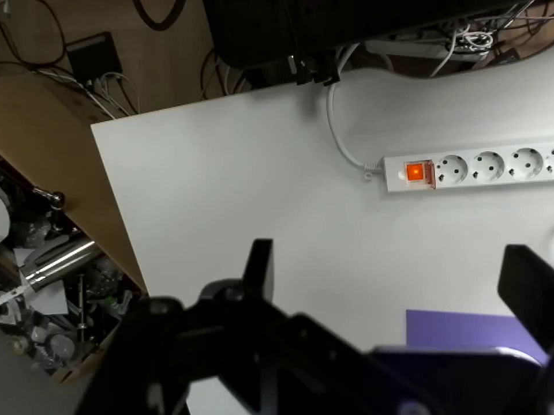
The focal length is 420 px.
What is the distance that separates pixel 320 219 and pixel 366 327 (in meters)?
0.199

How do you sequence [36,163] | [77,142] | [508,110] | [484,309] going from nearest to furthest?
[508,110] < [484,309] < [36,163] < [77,142]

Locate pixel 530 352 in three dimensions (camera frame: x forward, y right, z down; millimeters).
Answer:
(601, 376, 216)

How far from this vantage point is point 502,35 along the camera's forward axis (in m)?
0.492

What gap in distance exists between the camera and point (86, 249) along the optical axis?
1.317 metres

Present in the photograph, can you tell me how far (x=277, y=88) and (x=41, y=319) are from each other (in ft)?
4.378

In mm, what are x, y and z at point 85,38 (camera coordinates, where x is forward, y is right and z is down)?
(1580, -683, -605)

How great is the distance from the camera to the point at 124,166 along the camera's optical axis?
2.412ft

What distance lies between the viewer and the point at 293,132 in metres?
0.616

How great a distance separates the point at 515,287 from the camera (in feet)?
0.472

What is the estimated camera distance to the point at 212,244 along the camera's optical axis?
0.730 metres

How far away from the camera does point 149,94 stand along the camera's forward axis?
5.121ft

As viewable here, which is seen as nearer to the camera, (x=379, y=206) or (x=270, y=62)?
(x=270, y=62)

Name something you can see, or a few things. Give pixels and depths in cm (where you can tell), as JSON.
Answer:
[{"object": "open cardboard box", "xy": [62, 144], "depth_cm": 150.2}, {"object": "long white power strip", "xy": [498, 168], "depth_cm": 51.6}, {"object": "small clear cover", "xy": [430, 174]}]

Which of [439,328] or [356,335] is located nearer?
[439,328]

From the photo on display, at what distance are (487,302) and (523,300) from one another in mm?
527

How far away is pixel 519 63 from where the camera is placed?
19.40 inches

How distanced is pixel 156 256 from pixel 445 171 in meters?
0.514
